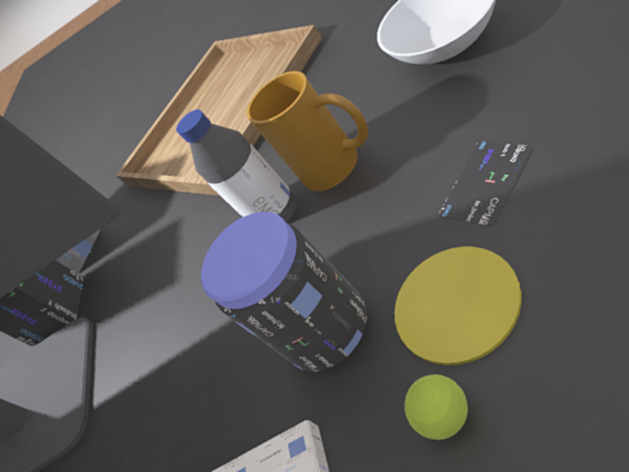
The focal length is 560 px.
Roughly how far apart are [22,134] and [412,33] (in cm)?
43.2

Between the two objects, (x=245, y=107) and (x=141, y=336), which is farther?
(x=245, y=107)

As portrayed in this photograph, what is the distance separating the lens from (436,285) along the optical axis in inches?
17.33

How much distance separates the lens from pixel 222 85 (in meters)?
0.854

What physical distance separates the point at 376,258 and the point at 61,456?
372mm

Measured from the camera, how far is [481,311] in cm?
40.6

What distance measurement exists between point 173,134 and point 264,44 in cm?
19.3

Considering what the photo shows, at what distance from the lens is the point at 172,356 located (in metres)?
0.565

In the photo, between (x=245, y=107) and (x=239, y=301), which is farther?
(x=245, y=107)

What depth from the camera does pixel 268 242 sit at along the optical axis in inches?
15.38

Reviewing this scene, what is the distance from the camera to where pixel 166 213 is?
0.731m

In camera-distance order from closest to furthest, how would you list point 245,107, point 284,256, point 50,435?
point 284,256
point 50,435
point 245,107

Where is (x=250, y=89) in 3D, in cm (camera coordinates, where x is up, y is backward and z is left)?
(20.9, -80.0, 9.1)

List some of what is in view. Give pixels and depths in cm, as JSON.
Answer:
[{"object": "jar", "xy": [284, 291], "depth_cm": 38.2}, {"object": "coaster", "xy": [458, 305], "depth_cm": 41.9}, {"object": "ball", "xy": [435, 406], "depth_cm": 34.6}, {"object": "tray", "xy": [219, 100], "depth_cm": 83.0}]

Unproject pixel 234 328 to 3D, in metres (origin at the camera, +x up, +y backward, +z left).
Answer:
(-0.089, -0.541, 0.077)

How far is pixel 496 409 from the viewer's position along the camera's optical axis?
36.4cm

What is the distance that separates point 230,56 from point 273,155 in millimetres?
304

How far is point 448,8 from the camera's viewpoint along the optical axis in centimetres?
64.2
